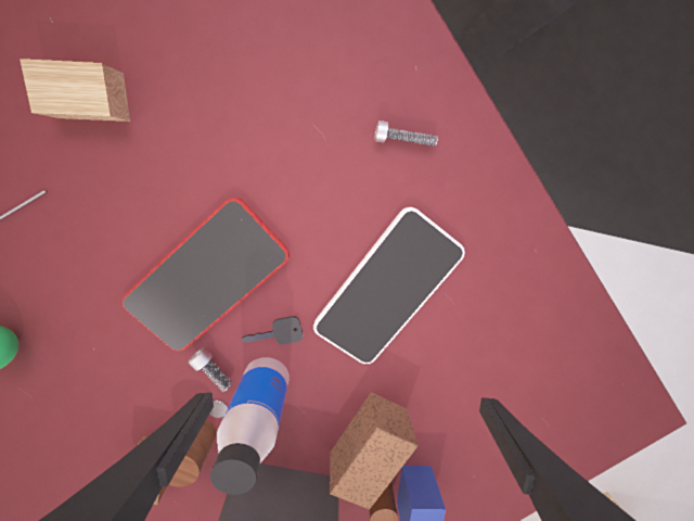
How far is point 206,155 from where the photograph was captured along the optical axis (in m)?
0.248

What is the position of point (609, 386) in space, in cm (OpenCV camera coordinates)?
(27.7, 13.3, 32.4)

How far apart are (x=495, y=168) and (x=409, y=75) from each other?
0.103 metres

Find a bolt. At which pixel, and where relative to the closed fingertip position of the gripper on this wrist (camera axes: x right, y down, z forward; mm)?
(402, 135), offset (44, -138, 150)

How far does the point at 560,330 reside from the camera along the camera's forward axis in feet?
0.996

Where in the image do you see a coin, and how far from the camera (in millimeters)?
[219,409], 311 millimeters

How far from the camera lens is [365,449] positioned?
27.5 cm

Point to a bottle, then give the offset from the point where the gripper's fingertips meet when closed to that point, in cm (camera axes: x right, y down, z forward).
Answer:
(249, 426), offset (-7.0, 7.9, 13.4)

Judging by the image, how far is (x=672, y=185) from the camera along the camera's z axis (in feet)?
1.468

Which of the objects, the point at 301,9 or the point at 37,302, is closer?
the point at 301,9

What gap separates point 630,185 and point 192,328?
683 mm

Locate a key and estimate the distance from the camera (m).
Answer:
(280, 331), 0.288 m

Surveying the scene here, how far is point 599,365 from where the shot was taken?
316mm

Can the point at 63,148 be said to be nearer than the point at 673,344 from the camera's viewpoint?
Yes

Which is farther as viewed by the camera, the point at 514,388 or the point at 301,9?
the point at 514,388

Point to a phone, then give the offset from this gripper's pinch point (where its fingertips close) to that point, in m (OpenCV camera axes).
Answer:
(388,286), offset (0.038, -0.018, 0.186)

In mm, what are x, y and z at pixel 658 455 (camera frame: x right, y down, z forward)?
(1462, 913, 1443)

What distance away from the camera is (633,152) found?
466 mm

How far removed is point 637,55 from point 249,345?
0.558 m

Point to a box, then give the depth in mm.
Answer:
(371, 452), 276 mm

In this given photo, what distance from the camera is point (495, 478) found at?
0.353 m

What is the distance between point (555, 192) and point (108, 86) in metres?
0.821

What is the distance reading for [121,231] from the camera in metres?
0.261
